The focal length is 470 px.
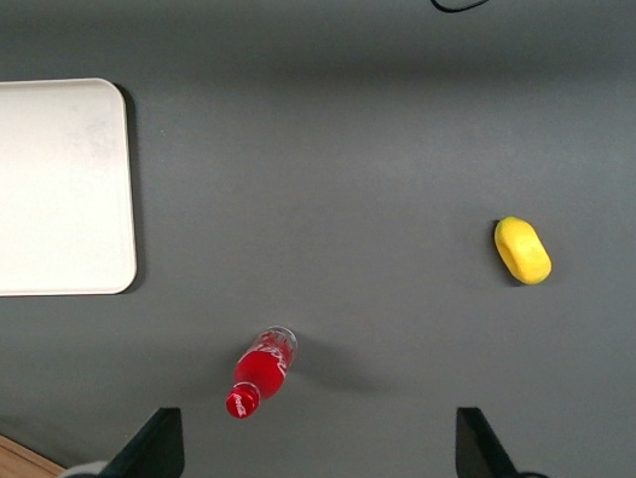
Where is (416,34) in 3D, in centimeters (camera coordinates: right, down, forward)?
(12.0, -24.7, 56.6)

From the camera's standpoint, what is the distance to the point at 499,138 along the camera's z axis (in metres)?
0.564

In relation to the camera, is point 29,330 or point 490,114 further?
point 29,330

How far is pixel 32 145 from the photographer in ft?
2.015

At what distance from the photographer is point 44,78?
60.7 centimetres

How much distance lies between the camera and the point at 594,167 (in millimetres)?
556

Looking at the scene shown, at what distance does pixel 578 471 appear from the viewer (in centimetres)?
57.9

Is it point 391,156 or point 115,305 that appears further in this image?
point 115,305

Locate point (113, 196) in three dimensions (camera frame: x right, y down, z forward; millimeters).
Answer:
(-261, -54, 610)

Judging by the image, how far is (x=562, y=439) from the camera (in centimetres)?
57.8

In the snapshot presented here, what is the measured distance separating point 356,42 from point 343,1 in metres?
0.051

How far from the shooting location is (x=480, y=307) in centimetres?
57.8

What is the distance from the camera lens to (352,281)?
590 millimetres

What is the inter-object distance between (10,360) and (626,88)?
0.863 meters

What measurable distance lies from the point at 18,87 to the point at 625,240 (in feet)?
2.577

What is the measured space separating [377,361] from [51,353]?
0.434 metres

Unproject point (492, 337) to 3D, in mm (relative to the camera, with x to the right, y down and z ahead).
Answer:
(223, 125, 579)

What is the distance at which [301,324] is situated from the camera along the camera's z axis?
1.966ft

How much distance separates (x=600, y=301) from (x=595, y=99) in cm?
25.0

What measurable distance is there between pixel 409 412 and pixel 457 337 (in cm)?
11.7
